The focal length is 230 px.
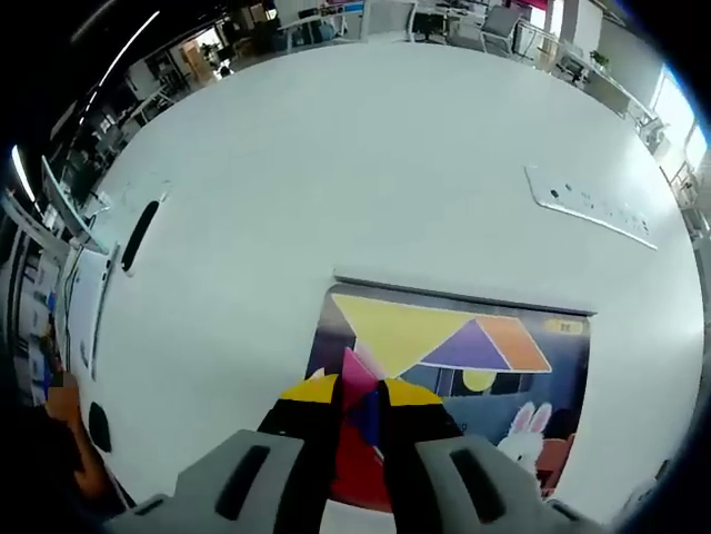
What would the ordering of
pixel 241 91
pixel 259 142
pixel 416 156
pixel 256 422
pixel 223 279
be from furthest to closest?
pixel 241 91 > pixel 259 142 > pixel 416 156 > pixel 223 279 > pixel 256 422

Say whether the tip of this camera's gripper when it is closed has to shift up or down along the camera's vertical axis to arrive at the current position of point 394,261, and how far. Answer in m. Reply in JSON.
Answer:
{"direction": "up", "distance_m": 0.060}

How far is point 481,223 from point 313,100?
29.2cm

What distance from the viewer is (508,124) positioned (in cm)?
21.9

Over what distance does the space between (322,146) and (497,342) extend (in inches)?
9.52

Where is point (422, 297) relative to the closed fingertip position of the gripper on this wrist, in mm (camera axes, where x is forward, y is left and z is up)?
(9, -27, 38)

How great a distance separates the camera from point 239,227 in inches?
7.99

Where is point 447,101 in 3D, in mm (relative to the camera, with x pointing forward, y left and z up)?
(245, -119, 227)

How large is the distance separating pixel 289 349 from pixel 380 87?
1.183 ft

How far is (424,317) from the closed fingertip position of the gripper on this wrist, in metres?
0.038

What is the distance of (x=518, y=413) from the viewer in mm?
98

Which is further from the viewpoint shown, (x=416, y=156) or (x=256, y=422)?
(x=416, y=156)

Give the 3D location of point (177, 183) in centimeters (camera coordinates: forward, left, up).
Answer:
(26.4, 28.2, 13.3)

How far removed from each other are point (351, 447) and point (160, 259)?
0.282 metres

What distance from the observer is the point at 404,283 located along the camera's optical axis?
0.140m

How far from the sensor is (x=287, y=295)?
0.170 metres

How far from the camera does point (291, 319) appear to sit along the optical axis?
162 millimetres

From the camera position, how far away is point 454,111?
233 millimetres

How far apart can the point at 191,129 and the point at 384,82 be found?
1.343 ft

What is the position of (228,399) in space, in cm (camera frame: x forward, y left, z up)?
(14.3, 10.4, -10.3)

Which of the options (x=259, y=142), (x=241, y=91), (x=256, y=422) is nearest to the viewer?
(x=256, y=422)

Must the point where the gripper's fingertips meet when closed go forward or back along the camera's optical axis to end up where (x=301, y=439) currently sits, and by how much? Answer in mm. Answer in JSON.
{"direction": "back", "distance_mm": 73}

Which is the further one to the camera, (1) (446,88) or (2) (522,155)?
(1) (446,88)

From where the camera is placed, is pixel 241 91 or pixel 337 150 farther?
pixel 241 91

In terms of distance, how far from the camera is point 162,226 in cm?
23.2

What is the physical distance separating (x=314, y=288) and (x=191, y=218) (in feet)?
0.624

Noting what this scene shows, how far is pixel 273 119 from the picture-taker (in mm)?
275
